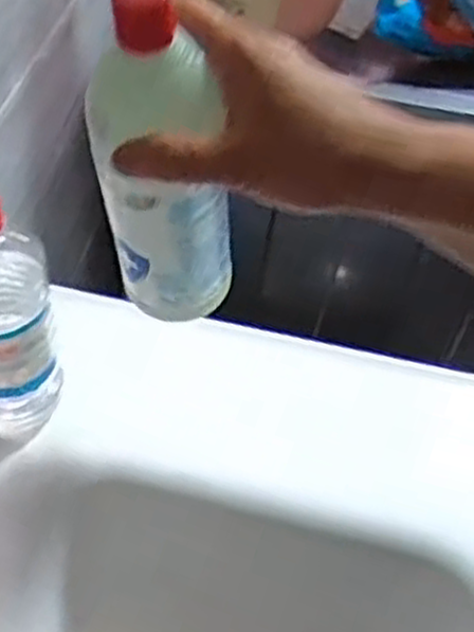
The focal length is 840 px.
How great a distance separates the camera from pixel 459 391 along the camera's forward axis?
0.597m

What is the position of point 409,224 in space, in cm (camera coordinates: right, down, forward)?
(7.4, -3.9, 37.5)

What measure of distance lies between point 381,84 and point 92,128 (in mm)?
469

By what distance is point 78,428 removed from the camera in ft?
2.027

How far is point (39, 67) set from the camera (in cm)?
72.6

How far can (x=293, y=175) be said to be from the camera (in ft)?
1.175

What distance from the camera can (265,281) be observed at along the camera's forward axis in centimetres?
95.7

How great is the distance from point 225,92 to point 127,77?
4.3cm

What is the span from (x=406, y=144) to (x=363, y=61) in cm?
47.7

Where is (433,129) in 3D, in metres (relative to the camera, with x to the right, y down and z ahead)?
(0.081, -0.078, 0.364)

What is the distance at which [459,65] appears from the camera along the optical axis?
0.784m

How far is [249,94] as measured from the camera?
14.15 inches

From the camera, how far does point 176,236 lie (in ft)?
1.361

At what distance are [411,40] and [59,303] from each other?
39.0cm

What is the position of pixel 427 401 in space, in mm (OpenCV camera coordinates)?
(130, 60, 597)

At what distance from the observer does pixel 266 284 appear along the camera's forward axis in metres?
0.960
